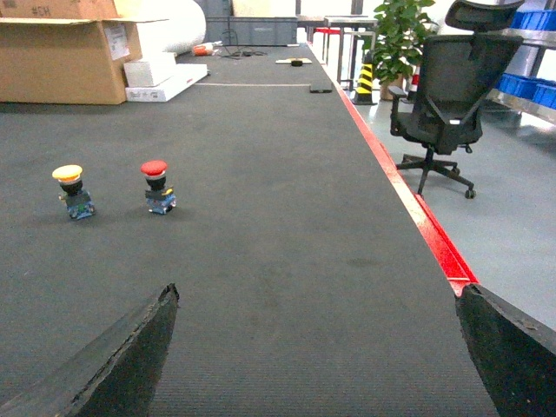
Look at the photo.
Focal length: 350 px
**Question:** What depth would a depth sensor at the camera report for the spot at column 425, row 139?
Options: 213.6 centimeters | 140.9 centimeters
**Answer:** 213.6 centimeters

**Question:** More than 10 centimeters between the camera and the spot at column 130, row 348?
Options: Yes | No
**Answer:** No

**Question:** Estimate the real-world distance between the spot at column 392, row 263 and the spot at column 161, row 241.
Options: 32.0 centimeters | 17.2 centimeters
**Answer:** 32.0 centimeters

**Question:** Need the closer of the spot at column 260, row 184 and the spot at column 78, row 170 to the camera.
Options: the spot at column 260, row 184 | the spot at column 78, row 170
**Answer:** the spot at column 78, row 170

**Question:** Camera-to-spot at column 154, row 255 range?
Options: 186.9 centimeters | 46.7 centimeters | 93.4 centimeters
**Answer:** 46.7 centimeters

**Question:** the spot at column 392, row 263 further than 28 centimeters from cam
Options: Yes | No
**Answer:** Yes

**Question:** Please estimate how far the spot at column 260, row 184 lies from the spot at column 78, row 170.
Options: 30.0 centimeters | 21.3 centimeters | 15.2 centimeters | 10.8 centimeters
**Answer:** 30.0 centimeters

